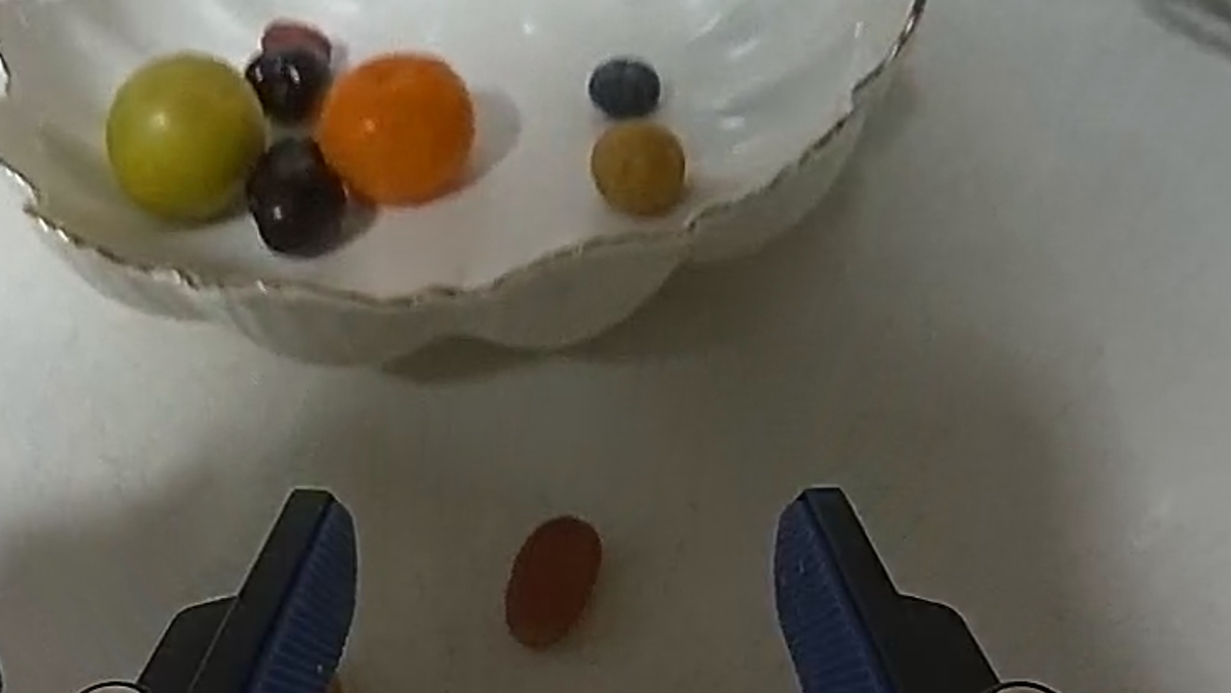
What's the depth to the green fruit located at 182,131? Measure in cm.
approx. 27.4 cm
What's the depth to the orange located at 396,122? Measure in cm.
approx. 28.5 cm
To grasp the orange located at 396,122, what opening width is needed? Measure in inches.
approx. 1.8 in
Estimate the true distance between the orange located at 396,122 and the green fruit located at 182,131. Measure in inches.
approx. 2.4 in
